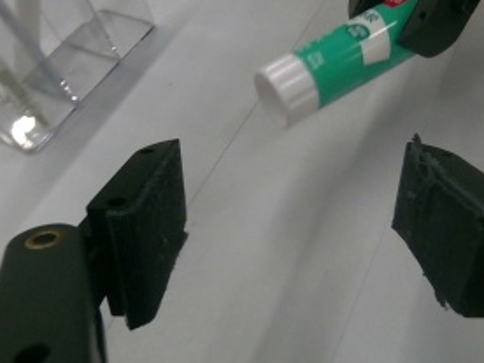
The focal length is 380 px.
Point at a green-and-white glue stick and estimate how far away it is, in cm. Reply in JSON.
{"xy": [342, 60], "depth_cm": 13.9}
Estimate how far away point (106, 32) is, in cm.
23.3
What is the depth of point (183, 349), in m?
0.160
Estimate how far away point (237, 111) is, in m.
0.220
